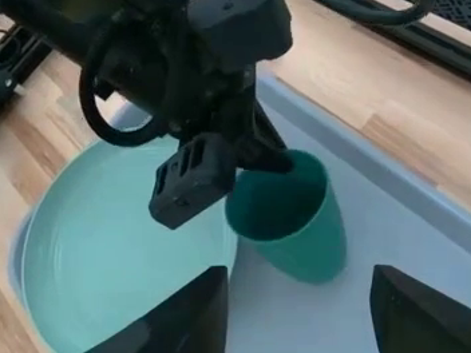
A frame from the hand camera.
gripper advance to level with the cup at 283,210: 0.25 m
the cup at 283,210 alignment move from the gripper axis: right by 0.01 m / down by 0.07 m
